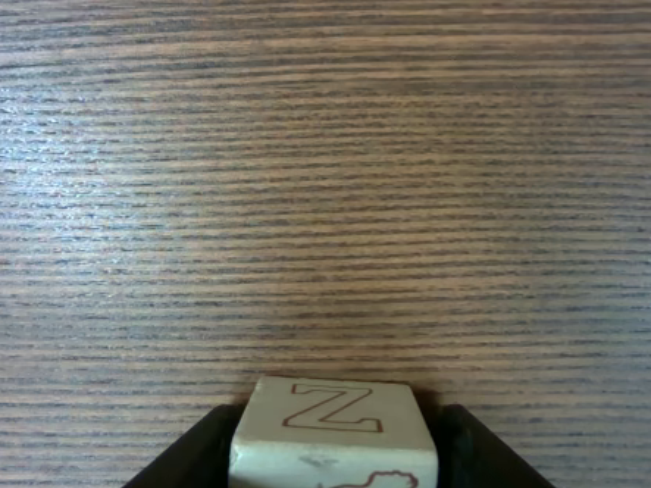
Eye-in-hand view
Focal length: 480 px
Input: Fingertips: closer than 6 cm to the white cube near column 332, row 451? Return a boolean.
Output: True
